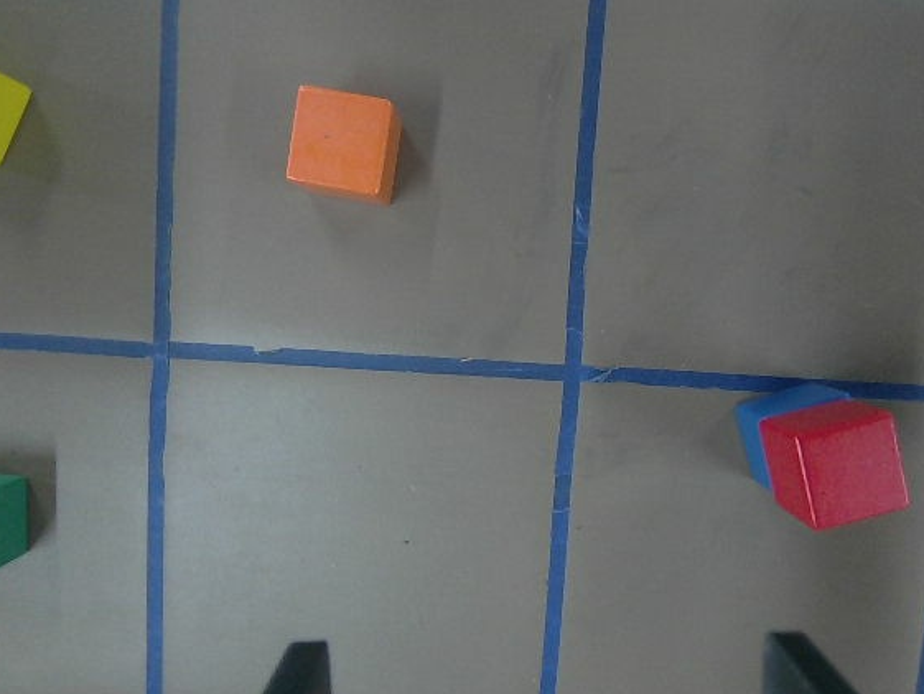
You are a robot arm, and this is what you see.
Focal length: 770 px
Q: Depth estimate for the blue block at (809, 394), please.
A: Approx. 43.0 cm
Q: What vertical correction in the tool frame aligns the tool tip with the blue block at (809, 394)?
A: Up by 2.1 cm
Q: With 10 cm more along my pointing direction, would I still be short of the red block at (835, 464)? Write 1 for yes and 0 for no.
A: 1
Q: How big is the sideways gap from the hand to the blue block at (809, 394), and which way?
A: Right by 16.9 cm
